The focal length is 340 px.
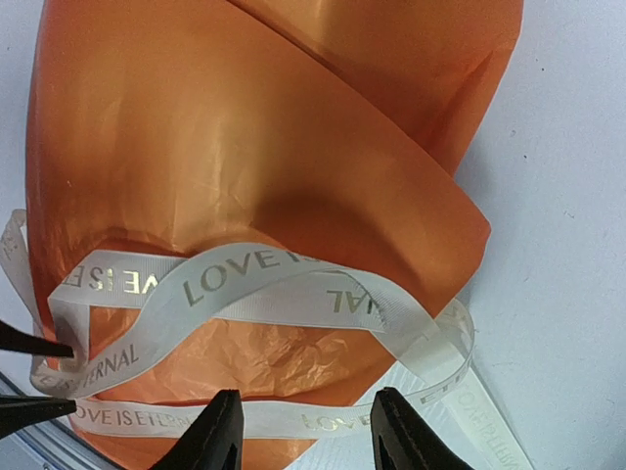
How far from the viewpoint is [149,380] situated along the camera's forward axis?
154 mm

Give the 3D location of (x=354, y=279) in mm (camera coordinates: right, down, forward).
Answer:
(19, 17, 127)

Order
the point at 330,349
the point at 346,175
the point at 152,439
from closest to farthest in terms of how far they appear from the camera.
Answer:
1. the point at 346,175
2. the point at 330,349
3. the point at 152,439

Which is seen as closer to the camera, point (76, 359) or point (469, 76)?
point (469, 76)

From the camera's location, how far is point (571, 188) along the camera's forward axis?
0.135m

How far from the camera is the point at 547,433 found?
0.504 ft

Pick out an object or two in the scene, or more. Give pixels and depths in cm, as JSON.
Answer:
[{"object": "orange paper", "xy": [245, 127], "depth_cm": 10.3}]

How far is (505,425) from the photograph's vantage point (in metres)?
0.158

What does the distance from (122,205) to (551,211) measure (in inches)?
7.73

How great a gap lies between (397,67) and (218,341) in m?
0.135

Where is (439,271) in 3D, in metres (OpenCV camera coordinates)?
(0.055, 0.015, 0.130)

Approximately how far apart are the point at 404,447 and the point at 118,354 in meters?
0.126

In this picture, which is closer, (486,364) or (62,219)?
(62,219)

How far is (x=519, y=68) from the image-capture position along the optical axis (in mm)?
132

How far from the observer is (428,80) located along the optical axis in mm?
122

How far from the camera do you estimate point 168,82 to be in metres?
0.100

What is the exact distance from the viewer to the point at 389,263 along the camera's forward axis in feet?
0.417

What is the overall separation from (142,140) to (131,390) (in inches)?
5.46
